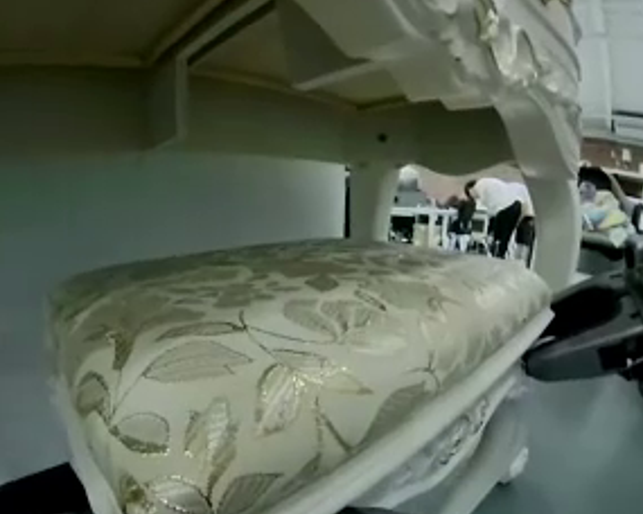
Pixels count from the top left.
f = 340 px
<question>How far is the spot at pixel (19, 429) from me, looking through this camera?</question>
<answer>About 299 mm.</answer>
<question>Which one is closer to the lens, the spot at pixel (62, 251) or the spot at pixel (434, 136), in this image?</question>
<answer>The spot at pixel (62, 251) is in front.</answer>
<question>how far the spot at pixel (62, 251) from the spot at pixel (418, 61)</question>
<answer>That's roughly 419 mm.</answer>
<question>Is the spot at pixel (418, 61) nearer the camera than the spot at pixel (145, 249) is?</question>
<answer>yes</answer>
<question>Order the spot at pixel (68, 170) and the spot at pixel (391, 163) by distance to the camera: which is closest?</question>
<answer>It's the spot at pixel (68, 170).</answer>
